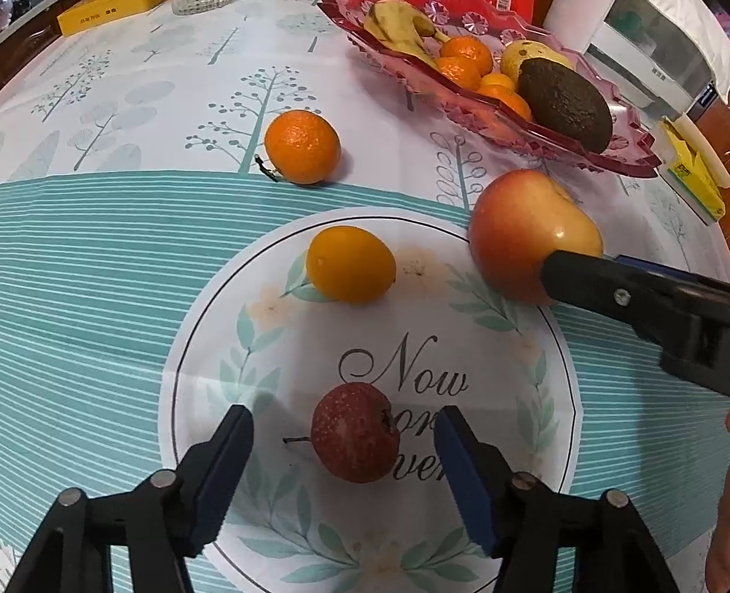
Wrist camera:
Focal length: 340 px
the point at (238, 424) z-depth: 9 cm
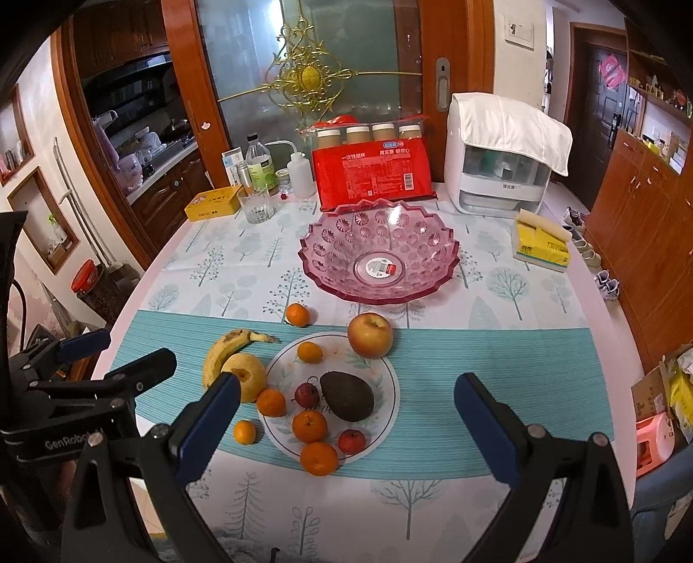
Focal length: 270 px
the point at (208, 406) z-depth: 8 cm
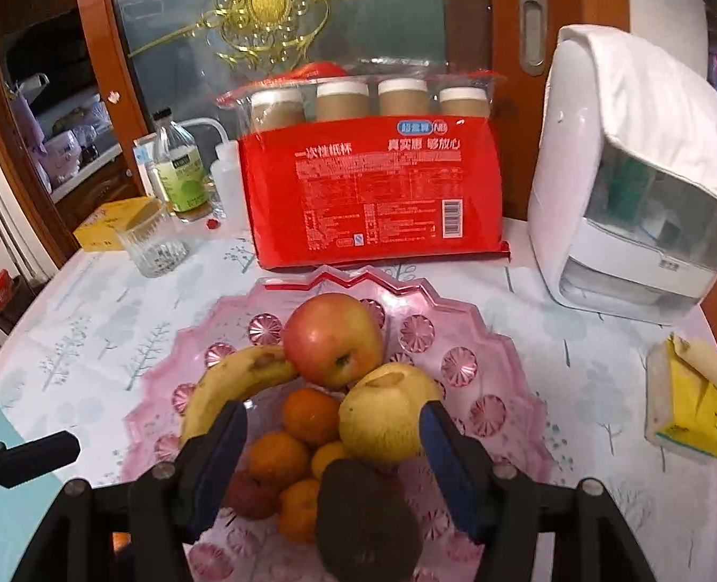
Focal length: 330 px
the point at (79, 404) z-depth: 25 cm
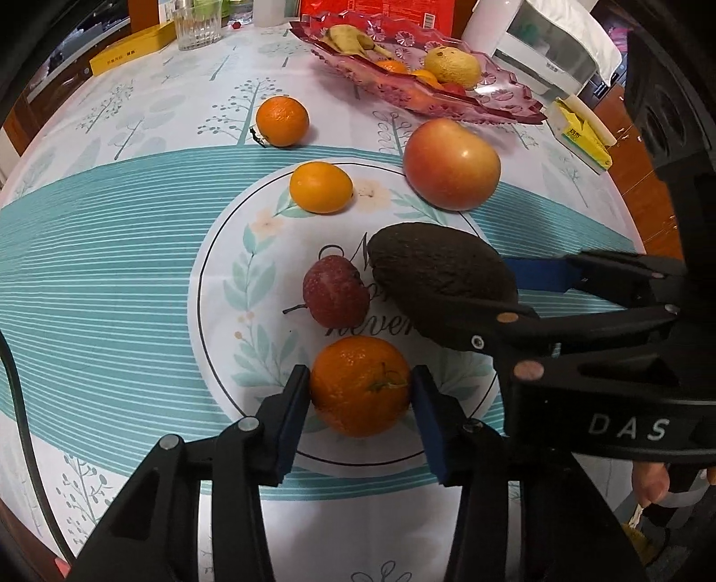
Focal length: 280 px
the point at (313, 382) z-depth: 11 cm
